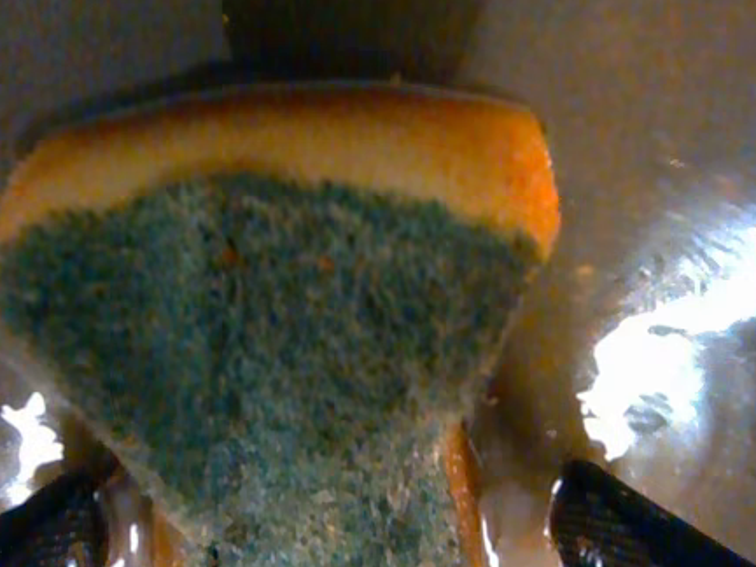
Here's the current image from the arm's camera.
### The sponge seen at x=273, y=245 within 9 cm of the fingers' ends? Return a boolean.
true

